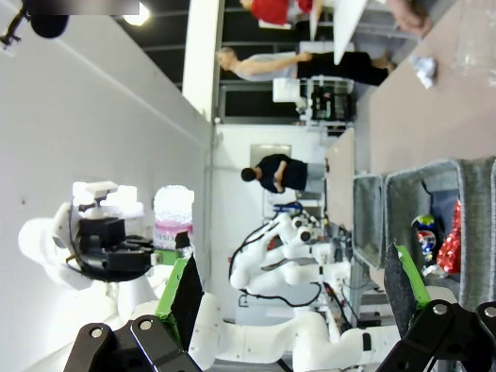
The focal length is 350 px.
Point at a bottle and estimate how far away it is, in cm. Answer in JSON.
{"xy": [173, 200], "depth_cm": 49.4}
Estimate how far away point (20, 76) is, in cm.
157.2
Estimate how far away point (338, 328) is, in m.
1.977
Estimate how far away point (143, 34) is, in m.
6.165
